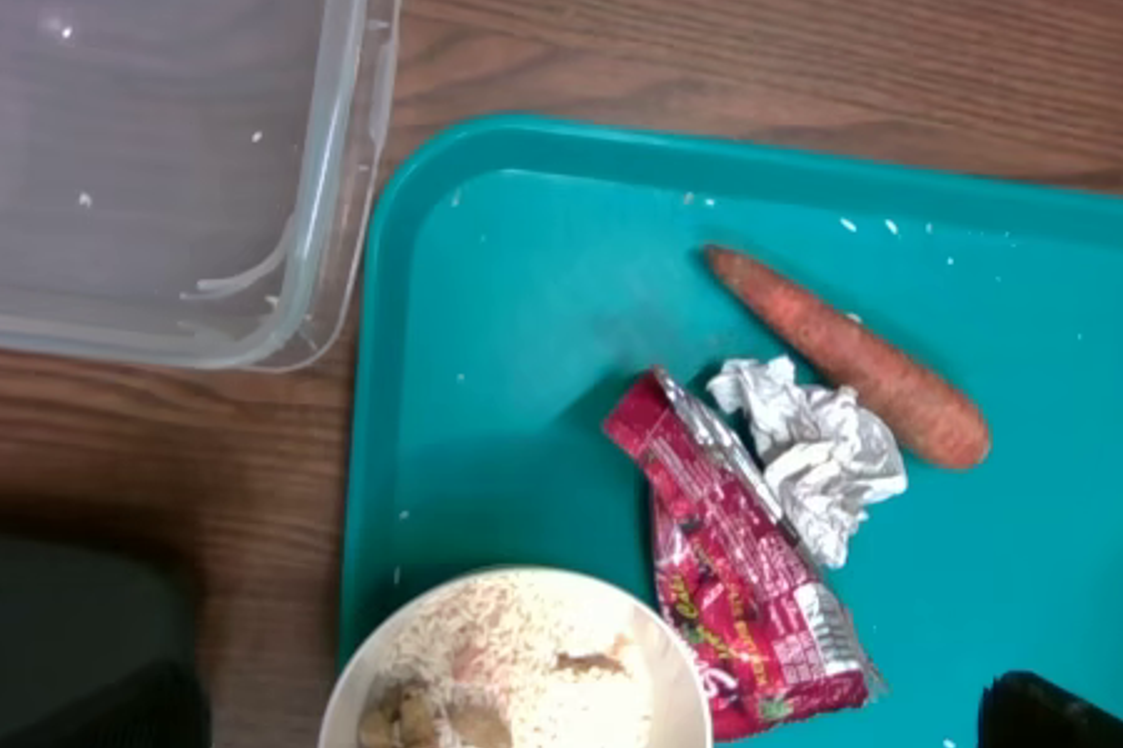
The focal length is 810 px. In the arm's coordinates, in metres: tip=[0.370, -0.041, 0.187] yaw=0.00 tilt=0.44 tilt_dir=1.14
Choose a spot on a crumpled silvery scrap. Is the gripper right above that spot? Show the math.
Crumpled silvery scrap: pixel (809, 452)
Going straight down, the gripper lands at: (488, 480)
Offset right in the image: about 0.101 m
Offset up in the image: about 0.013 m
Image right, in the arm's axes = (cos(yaw), sin(yaw)) = (cos(0.00), sin(0.00)) = (1.000, 0.000)
Image up, in the arm's axes = (-sin(yaw), cos(yaw)) = (0.000, 1.000)
Move = offset right * image right + offset up * image up = 0.101 * (1.000, 0.000) + 0.013 * (0.000, 1.000) = (0.101, 0.013) m
New position = tip + move = (0.370, -0.041) + (0.101, 0.013) = (0.471, -0.028) m
Length of the move = sqrt(0.101^2 + 0.013^2) = 0.102 m
Lined up (within 0.02 m)? 0.102 >= 0.02, so no
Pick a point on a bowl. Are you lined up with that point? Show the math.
Bowl: pixel (520, 729)
Going straight down, the gripper lands at: (488, 480)
Offset right in the image: about 0.010 m
Offset up in the image: about -0.081 m
Image right, in the arm's axes = (cos(yaw), sin(yaw)) = (cos(0.00), sin(0.00)) = (1.000, 0.000)
Image up, in the arm's axes = (-sin(yaw), cos(yaw)) = (0.000, 1.000)
Move = offset right * image right + offset up * image up = 0.010 * (1.000, 0.000) + (-0.081) * (0.000, 1.000) = (0.010, -0.081) m
New position = tip + move = (0.370, -0.041) + (0.010, -0.081) = (0.380, -0.122) m
Length of the move = sqrt(0.010^2 + (-0.081)^2) = 0.082 m
Lined up (within 0.02 m)? 0.082 >= 0.02, so no
